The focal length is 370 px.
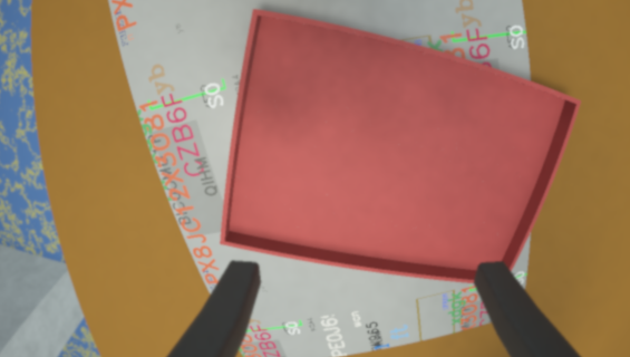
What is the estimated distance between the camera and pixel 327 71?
18.3cm

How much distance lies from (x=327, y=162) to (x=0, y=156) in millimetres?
1268

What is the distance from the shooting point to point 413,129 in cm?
19.4

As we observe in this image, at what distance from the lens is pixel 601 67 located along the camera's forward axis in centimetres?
17.7

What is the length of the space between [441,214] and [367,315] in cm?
9.4

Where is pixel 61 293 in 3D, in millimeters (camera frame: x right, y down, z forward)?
(-841, 390, 975)

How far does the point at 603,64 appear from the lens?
0.579 ft

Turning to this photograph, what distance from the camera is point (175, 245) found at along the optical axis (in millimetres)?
232

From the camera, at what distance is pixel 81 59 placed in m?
0.184

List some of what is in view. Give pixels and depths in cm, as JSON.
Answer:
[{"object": "tray", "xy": [385, 153], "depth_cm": 20.0}]

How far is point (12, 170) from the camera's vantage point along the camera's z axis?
92.0 cm

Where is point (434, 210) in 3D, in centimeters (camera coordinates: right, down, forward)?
(7.2, 2.0, 21.4)

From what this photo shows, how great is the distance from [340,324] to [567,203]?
0.610ft

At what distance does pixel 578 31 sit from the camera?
170 millimetres
